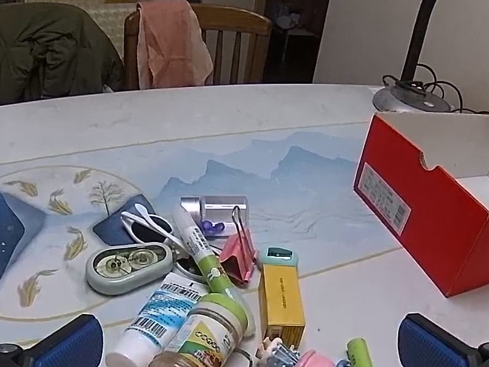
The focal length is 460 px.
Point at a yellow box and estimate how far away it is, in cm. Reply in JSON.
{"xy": [281, 305], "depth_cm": 37.2}
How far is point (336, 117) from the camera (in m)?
0.783
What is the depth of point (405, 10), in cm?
108.2
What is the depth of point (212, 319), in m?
0.334
